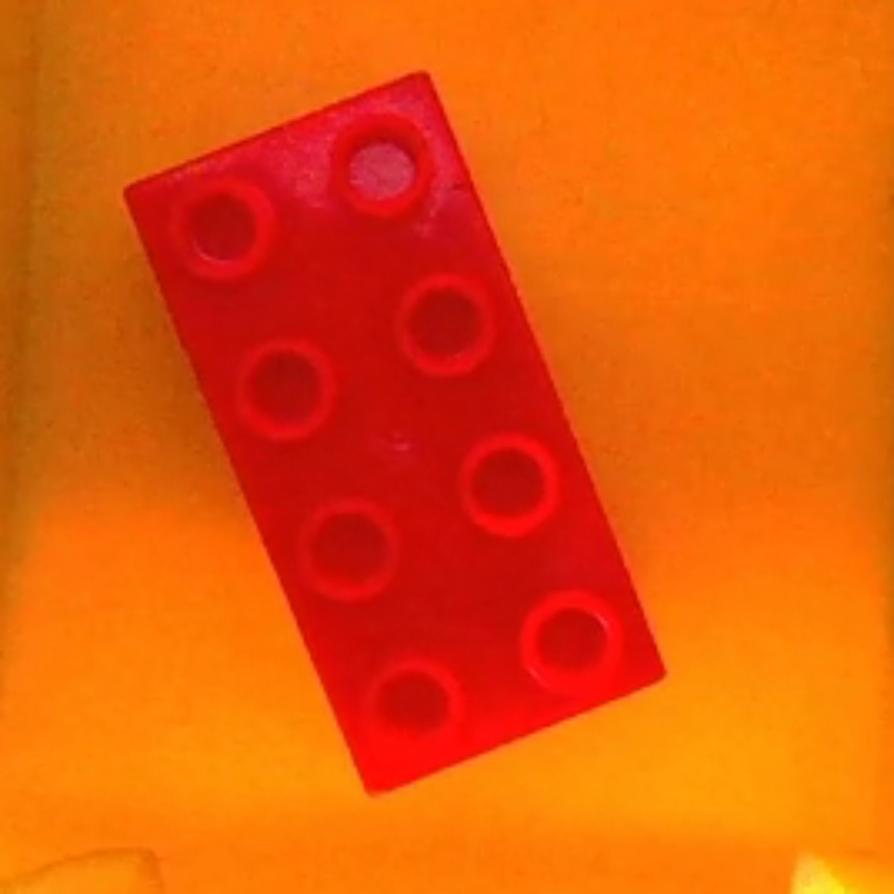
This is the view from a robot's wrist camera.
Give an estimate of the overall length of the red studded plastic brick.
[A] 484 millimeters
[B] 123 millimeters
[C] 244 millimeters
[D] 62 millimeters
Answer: D
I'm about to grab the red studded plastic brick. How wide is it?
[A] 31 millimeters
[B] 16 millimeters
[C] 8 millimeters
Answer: A
